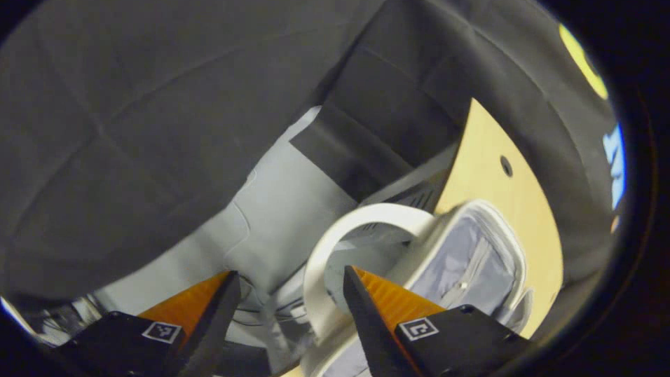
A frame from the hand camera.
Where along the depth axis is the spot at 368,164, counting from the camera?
Approximately 125.5 cm.
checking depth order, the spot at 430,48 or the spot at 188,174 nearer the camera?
The spot at 188,174.
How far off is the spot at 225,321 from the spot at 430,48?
Approximately 95.1 cm.
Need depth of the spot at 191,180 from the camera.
Approximately 56.3 cm.
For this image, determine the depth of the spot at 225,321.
Approximately 9.1 cm.
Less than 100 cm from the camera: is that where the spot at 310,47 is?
Yes.
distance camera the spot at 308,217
Approximately 115.1 cm.
